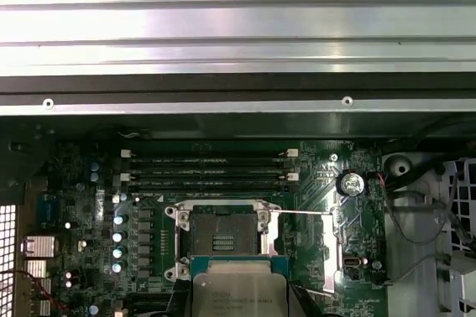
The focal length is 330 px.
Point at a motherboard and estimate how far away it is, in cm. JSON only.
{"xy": [133, 206], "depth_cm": 29.6}
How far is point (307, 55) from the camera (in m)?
0.322
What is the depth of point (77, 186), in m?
0.298
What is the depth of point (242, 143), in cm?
29.8
